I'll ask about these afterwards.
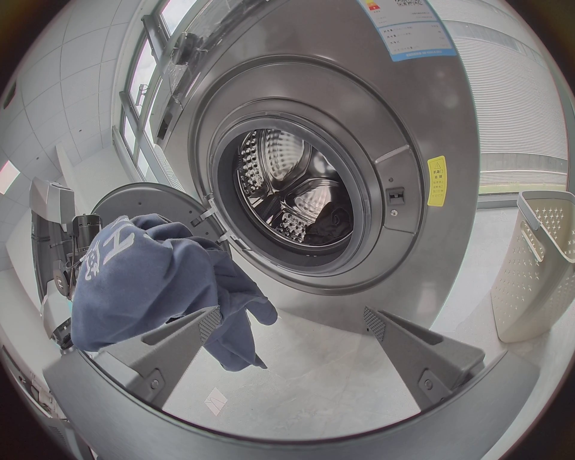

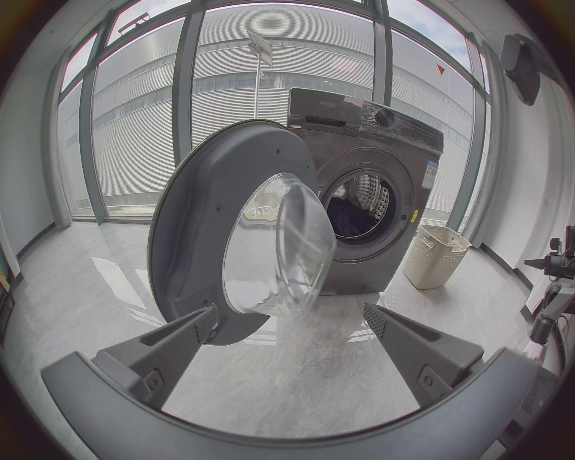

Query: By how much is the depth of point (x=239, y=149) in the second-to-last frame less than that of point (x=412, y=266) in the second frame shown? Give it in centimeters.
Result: 51.7cm.
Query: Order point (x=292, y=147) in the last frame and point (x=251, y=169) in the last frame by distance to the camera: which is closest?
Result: Point (x=251, y=169) in the last frame.
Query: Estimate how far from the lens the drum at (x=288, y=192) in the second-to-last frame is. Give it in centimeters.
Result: ~59.1cm.
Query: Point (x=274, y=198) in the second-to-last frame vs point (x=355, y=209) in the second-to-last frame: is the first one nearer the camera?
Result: Nope.
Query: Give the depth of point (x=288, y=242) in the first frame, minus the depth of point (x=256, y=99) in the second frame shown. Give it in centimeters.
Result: -48.5cm.
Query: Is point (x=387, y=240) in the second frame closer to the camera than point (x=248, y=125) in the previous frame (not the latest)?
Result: Nope.
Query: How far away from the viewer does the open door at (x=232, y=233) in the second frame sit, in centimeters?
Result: ~18.6cm.
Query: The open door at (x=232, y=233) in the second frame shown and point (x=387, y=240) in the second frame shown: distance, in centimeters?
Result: ~62.9cm.
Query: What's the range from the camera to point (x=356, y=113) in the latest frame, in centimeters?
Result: ~35.9cm.
